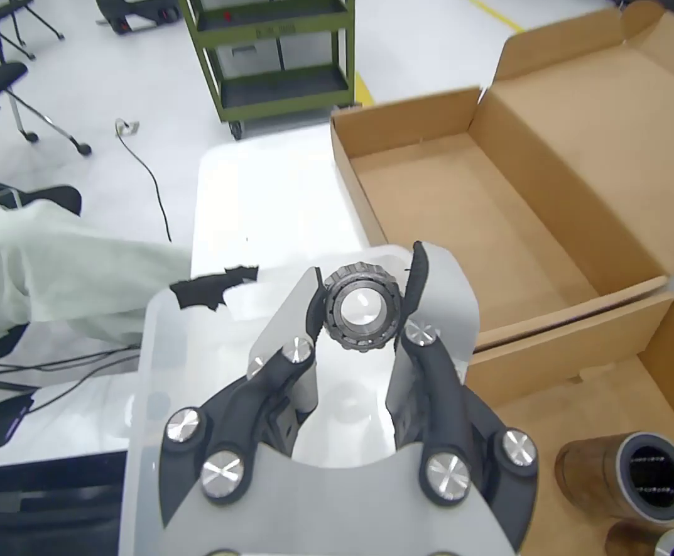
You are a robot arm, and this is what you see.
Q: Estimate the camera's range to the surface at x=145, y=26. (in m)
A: 2.263 m
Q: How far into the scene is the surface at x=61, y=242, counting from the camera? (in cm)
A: 45.8 cm
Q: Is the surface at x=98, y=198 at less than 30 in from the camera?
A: No
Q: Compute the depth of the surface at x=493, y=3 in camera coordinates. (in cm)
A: 226.7 cm
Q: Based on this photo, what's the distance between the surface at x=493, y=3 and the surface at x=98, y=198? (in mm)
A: 3230 mm
